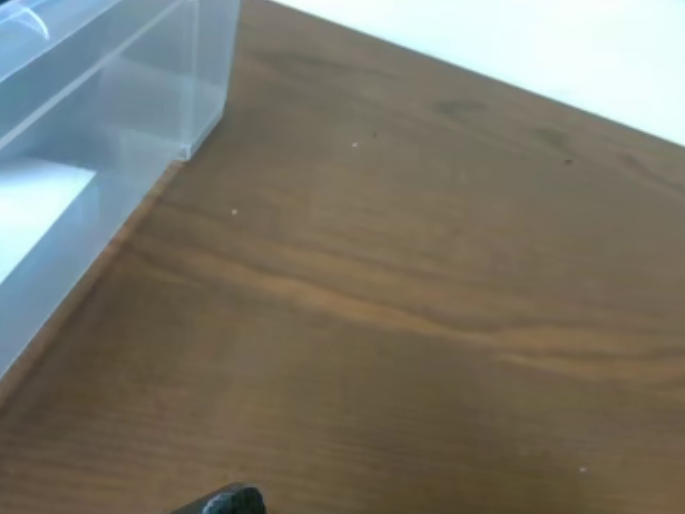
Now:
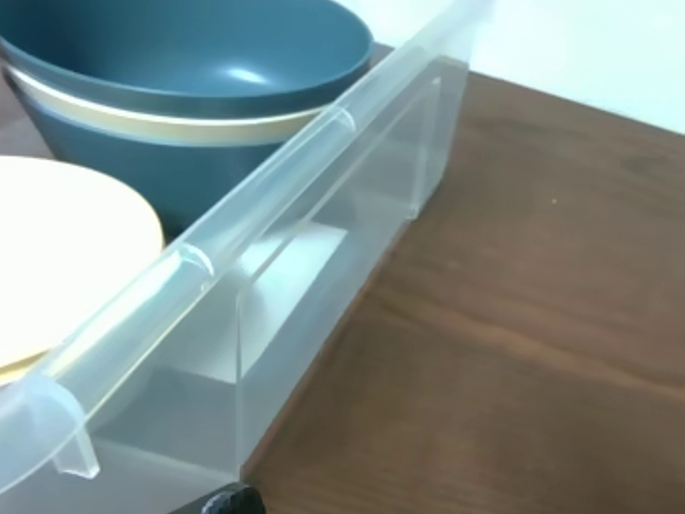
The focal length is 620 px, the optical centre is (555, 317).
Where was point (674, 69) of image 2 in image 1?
[485, 10]
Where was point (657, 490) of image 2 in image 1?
[460, 435]
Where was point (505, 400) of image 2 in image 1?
[294, 356]
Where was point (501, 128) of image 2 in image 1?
[295, 63]
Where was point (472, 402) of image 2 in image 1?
[256, 360]
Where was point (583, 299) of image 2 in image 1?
[385, 247]
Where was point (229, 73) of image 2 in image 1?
out of view
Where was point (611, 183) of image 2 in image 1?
[419, 127]
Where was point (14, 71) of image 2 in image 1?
out of view
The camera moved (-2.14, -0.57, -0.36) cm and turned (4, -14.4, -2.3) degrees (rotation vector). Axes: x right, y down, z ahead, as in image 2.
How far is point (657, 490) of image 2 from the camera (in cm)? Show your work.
Match in image 1: (460, 435)
Lens distortion: small
With the camera's turn undone = (460, 435) rotated by (-4, 14.4, 2.3) degrees = (611, 479)
Disparity in x = 611 - 657 = -46 px
Pixels from centre = 611 - 555 = 56 px
Depth = (focal length * move right - pixels from centre * move ahead) / disparity = (620 * (-2.14) - 56 * (-0.36)) / (-46) = (-1326.8 - (-20.16)) / (-46) = -1306.64 / (-46) = 28.4 cm
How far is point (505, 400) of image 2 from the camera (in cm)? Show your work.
Match in image 1: (294, 356)
Lens distortion: small
With the camera's turn undone = (294, 356) rotated by (-4, 14.4, 2.3) degrees = (460, 389)
Disparity in x = 460 - 505 = -45 px
Pixels from centre = 460 - 555 = -95 px
Depth = (focal length * move right - pixels from centre * move ahead) / disparity = (620 * (-2.14) - (-95) * (-0.36)) / (-45) = (-1326.8 - 34.2) / (-45) = -1361 / (-45) = 30.2 cm
